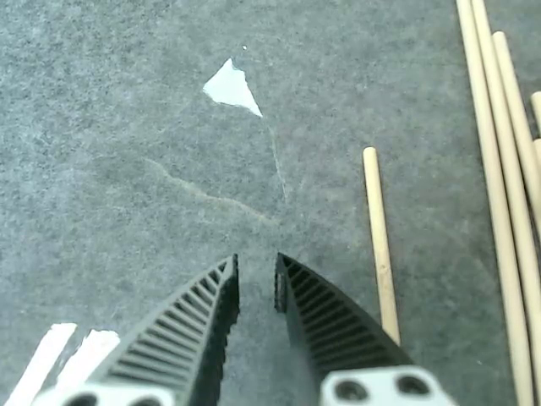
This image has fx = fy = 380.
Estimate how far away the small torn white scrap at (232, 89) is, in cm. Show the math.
Actual size ≈ 3.0 cm
Edge pixels: (215, 73), (261, 116)
Apparent size = √((261 − 215)² + (116 − 73)²) = 63 px
Distance = focal length × actual size / apparent size = 380 × 3.0 / 63 = 18.1 cm
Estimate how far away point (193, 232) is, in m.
0.155
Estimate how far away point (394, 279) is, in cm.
14.7
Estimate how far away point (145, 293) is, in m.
0.149
